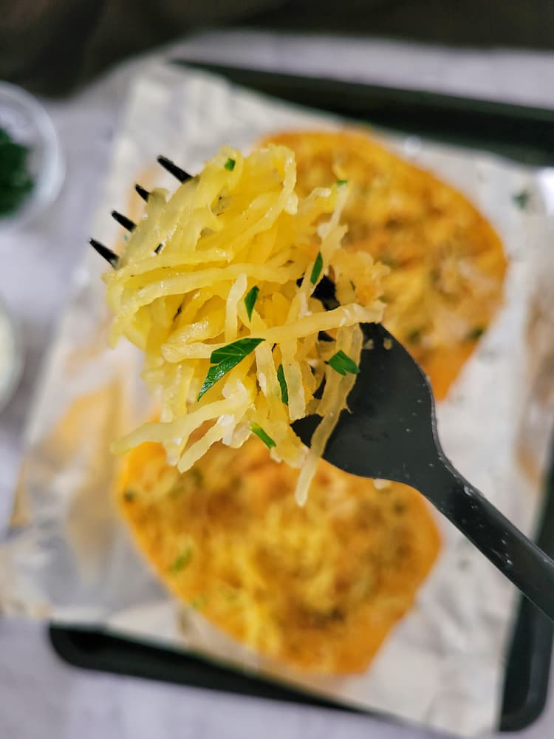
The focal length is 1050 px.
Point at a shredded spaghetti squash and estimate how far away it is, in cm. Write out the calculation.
Pixel: (244, 310)
Opposite edges: (238, 446), (247, 157)
Apparent size = √((247 - 238)² + (446 - 157)²) = 289 px
Real size ≈ 5.3 cm
Depth = focal length × real size / apparent size = 1050 × 5.3 / 289 = 19.3 cm
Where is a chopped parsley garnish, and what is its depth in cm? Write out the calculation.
Pixel: (227, 361)
Opposite edges: (196, 397), (262, 338)
Apparent size = √((262 - 196)² + (397 - 338)²) = 89 px
Real size ≈ 1.6 cm
Depth = focal length × real size / apparent size = 1050 × 1.6 / 89 = 18.9 cm
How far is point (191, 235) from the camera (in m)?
0.190
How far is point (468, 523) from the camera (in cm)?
19.5
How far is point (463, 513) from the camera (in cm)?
19.5
